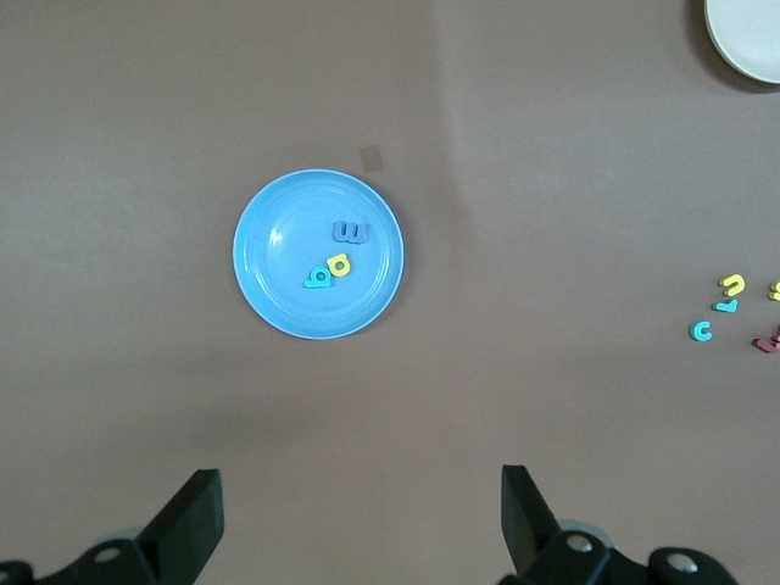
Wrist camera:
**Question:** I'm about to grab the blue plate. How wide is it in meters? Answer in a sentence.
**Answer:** That'd be about 0.200 m.

